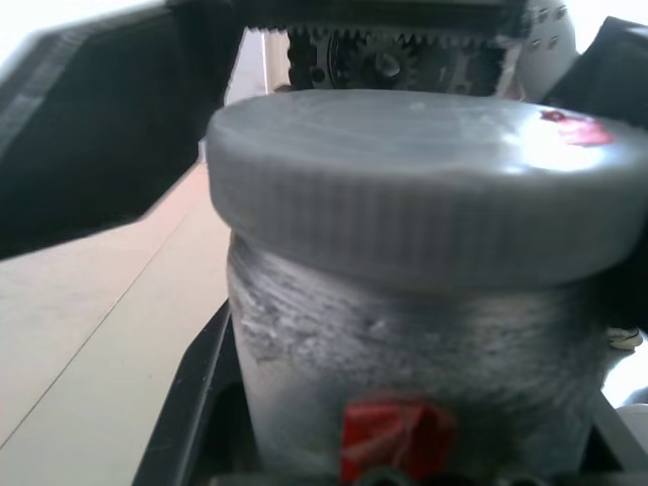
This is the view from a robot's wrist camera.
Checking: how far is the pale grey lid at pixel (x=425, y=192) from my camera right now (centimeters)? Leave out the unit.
4.9
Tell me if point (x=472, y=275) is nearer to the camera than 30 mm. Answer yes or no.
no
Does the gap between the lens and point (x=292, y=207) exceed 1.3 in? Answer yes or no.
yes
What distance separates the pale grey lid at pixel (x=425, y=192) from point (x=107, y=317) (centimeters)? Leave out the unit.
38.2
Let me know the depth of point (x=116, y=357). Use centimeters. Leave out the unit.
31.8
